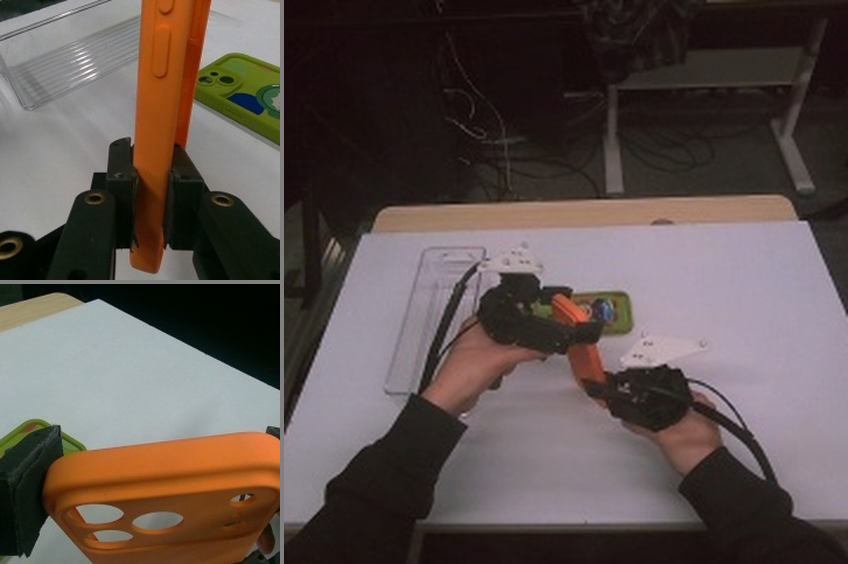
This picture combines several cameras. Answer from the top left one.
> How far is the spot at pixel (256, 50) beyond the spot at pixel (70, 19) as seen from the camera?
62 millimetres
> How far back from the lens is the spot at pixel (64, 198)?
174 millimetres
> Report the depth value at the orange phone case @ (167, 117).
72 millimetres
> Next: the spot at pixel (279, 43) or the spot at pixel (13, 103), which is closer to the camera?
The spot at pixel (13, 103)
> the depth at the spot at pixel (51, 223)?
162 millimetres
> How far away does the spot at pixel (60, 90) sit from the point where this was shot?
261 millimetres
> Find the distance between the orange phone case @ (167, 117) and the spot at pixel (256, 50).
263 millimetres
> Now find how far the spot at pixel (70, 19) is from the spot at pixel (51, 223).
177 millimetres
